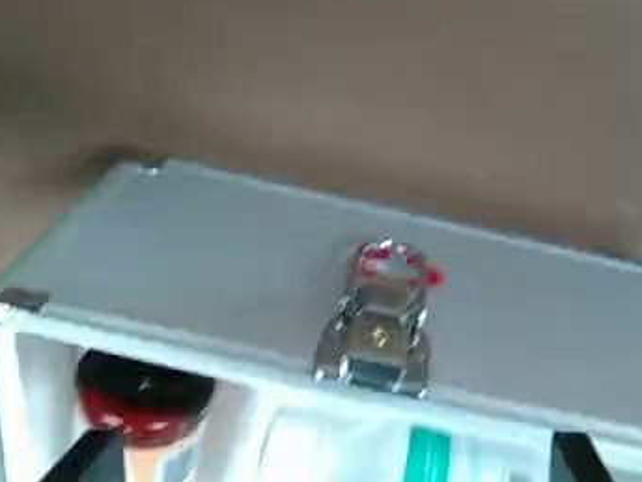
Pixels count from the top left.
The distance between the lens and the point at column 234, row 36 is 30 cm.
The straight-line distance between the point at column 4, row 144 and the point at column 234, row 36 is 13 cm.
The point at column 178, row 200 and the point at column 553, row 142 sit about 15 cm from each other.
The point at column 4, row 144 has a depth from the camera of 35 cm.
